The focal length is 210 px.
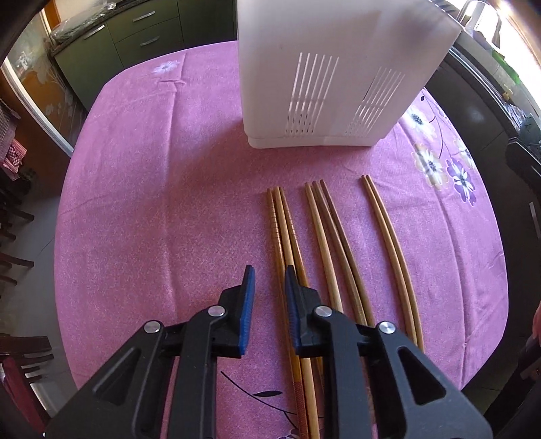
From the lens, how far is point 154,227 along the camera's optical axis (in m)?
0.147

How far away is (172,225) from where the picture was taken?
0.489 feet

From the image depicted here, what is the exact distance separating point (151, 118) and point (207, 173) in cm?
11.1

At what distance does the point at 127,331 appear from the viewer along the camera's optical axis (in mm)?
119

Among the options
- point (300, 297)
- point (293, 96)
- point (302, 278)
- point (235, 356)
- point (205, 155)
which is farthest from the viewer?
point (205, 155)

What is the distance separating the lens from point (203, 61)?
0.740 feet

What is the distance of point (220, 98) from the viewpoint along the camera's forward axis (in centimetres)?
19.6

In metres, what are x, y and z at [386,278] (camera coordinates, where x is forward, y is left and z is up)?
(0.145, -0.096, -0.046)

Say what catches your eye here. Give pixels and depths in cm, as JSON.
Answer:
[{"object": "pink-clothed table", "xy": [151, 202], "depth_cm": 15.4}, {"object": "white slotted utensil holder", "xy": [324, 83], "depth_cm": 10.6}]

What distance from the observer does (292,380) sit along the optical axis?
0.387 ft

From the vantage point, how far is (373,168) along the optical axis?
0.177 metres

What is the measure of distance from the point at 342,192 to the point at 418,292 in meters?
0.115

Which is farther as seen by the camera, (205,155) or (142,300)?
(205,155)

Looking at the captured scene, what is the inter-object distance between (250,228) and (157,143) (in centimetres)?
12.8

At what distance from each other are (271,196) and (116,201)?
0.141 metres

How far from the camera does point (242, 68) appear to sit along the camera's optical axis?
9.6 centimetres

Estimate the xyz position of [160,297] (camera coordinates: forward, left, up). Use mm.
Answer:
(131, 80, -56)

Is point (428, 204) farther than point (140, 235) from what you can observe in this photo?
Yes
